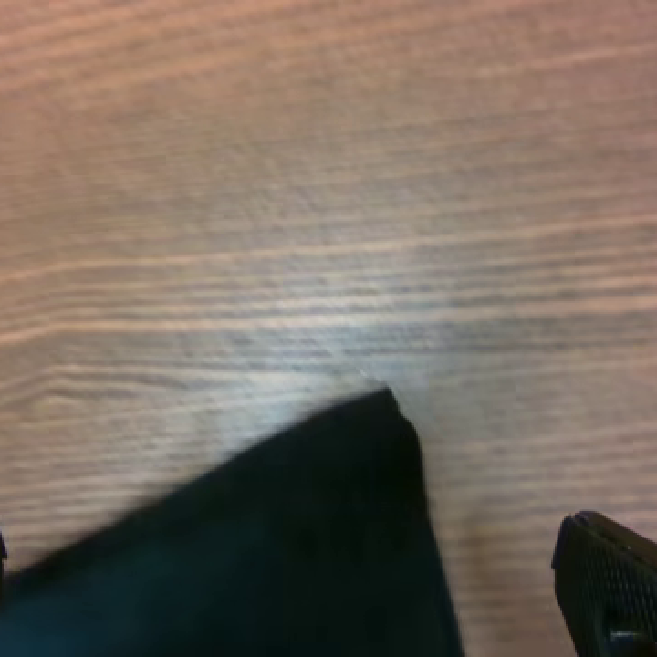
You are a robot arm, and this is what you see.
**How much reach is still needed along the approach axis to get level with the dark fabric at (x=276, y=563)? A rough figure will do. Say it as you would aloud.**
two inches

**Need the vertical delta between the gripper's pointing axis and the dark fabric in gripper coordinates. A rough figure will do. Say it as you would aloud.**
down two inches

